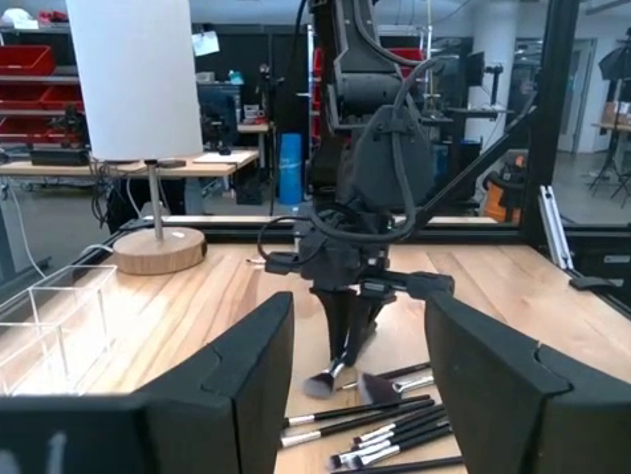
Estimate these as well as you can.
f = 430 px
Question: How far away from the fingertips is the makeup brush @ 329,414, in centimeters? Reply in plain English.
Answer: The distance from the fingertips to the makeup brush @ 329,414 is 27.1 cm.

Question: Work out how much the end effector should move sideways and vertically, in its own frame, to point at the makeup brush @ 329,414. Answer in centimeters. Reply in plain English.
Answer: To center the makeup brush @ 329,414 on the tool axis, the gripper moves 0.6 cm left and 19.9 cm down.

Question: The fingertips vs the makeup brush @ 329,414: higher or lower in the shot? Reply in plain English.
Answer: In the shot, the fingertips appear higher than the makeup brush @ 329,414.

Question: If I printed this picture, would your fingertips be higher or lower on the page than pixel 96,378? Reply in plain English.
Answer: In the picture, the fingertips appear higher than pixel 96,378.

